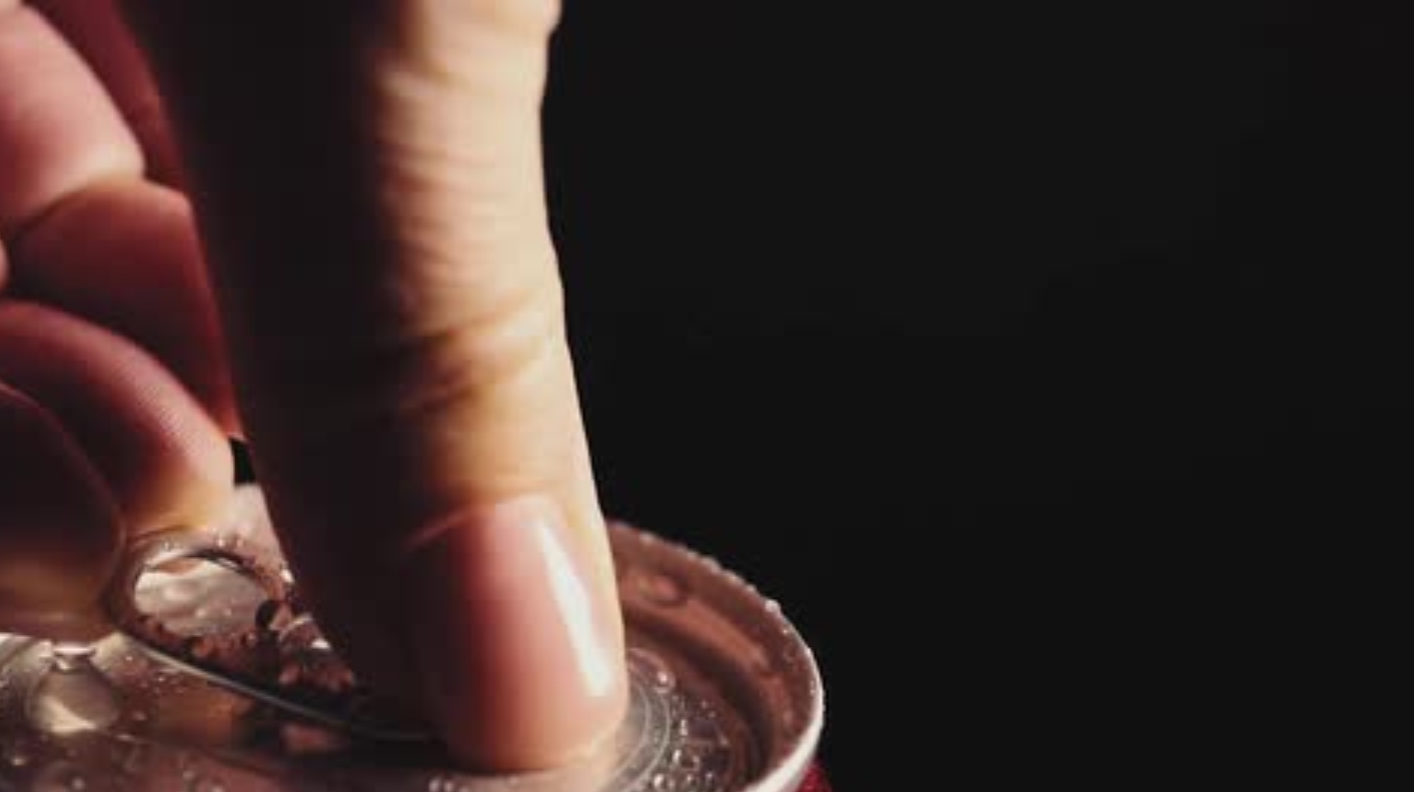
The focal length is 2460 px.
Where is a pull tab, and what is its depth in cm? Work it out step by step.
Location: (250, 640)
Edge pixels: (124, 559), (427, 739)
Span in the image = √((427 − 124)² + (739 − 559)²) = 352 px
Real span ≈ 2.1 cm
Distance = focal length × real span / span in the image = 2460 × 2.1 / 352 = 14.7 cm
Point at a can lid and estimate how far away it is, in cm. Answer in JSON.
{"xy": [355, 769], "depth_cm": 14.0}
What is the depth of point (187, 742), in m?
0.142
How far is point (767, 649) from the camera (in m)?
0.152
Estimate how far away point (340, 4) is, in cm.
12.5
